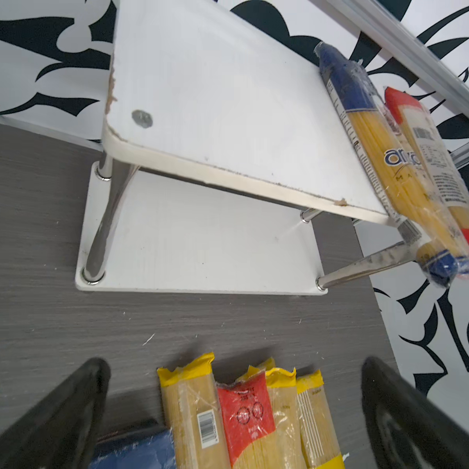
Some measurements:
<question>Is the white label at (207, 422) situated to the left of the gripper? (Y/N)</question>
<answer>Y</answer>
<question>In which horizontal direction in the image must the red pack be moved to line up with the gripper?</question>
<answer>Left</answer>
<question>if the gripper stays where it is, does the yellow spaghetti bag at (188, 386) have to go left to line up with it? (Y/N)</question>
<answer>N</answer>
